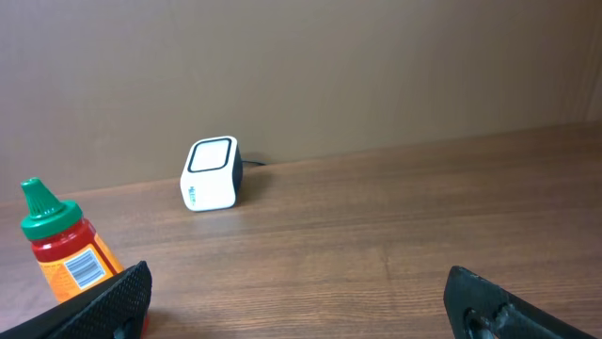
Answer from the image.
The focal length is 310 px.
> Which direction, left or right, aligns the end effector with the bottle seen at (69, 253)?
Left
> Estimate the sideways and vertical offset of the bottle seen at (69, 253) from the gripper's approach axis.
Left by 12.1 cm, then down by 3.6 cm
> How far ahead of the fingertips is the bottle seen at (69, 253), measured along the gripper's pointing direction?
5.4 cm
